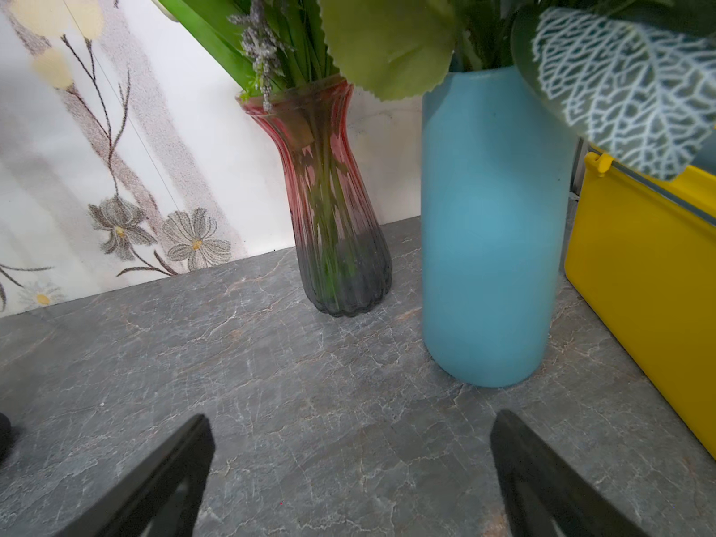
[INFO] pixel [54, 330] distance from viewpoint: 43.5 centimetres
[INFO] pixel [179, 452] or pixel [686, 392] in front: pixel [179, 452]
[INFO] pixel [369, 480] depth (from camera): 22.4 centimetres
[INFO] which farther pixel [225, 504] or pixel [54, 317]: pixel [54, 317]
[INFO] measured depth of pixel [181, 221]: 44.4 centimetres
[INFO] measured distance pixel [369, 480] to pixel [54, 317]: 54.4 centimetres
